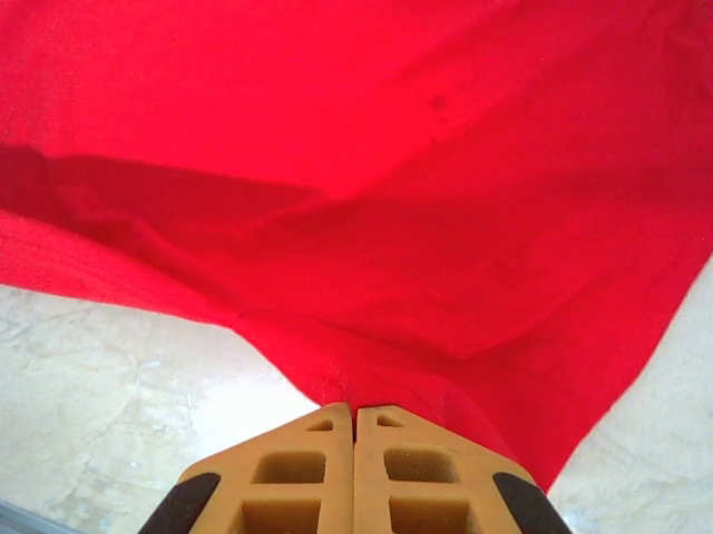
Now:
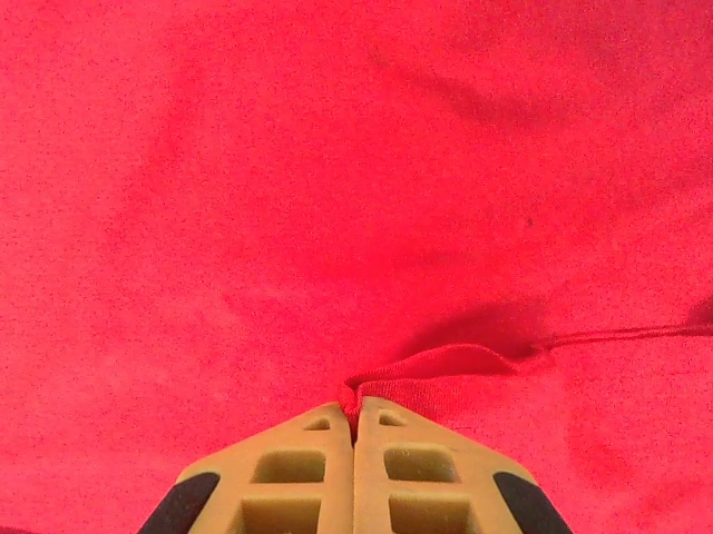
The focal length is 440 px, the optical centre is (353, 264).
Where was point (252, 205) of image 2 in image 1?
[359, 108]
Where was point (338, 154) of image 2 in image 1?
[399, 88]
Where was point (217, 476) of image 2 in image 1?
on the gripper
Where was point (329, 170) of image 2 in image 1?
[394, 95]
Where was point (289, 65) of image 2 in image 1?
[385, 52]
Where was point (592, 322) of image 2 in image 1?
[509, 172]
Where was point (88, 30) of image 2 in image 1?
[308, 37]
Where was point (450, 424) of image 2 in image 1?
[431, 205]
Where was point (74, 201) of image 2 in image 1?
[282, 104]
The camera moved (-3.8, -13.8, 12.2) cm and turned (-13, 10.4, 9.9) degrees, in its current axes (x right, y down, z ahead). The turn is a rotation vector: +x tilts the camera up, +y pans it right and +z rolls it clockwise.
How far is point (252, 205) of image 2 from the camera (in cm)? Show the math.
Same point in image 1: (359, 108)
Lens distortion: small
Corrected for the turn = (359, 108) rotated by (13, -10.4, -9.9) degrees = (234, -12)
Shift in y = -12 − 205 = -217 px
Pixels from centre = -12 − 264 = -276 px
Depth = (focal length × move down − pixels from centre × move ahead) / shift = (440 × (-13.8) − (-276) × 12.2) / (-217) = (-6072 − (-3367.2)) / (-217) = -2704.8 / (-217) = 12.5 cm
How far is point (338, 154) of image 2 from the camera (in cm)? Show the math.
Same point in image 1: (399, 88)
Lens distortion: small
Corrected for the turn = (399, 88) rotated by (13, -10.4, -9.9) degrees = (275, -42)
Shift in y = -42 − 154 = -196 px
Pixels from centre = -42 − 264 = -306 px
Depth = (focal length × move down − pixels from centre × move ahead) / shift = (440 × (-13.8) − (-306) × 12.2) / (-196) = (-6072 − (-3733.2)) / (-196) = -2338.8 / (-196) = 11.9 cm
